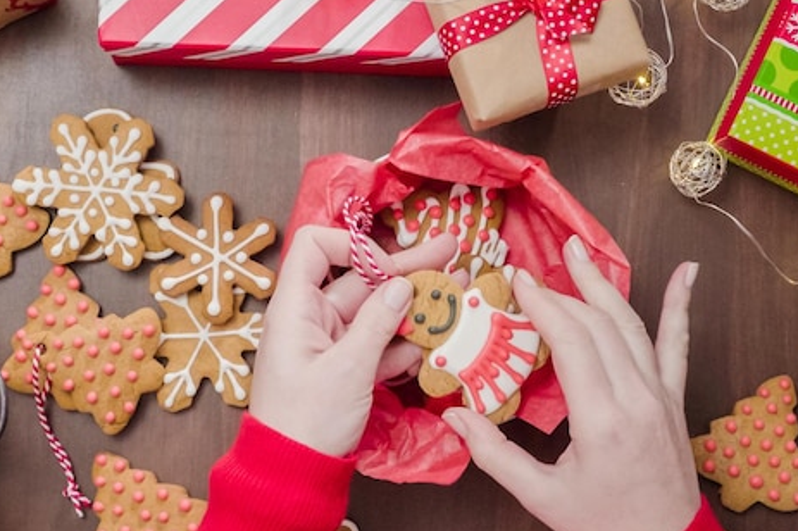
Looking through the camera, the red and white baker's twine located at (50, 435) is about 36in away.
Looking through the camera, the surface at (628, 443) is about 32in away.
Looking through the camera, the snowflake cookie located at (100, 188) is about 36in away.
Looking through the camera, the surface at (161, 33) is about 35in away.
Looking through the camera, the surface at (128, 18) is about 35in away.
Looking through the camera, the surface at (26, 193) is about 36in away.
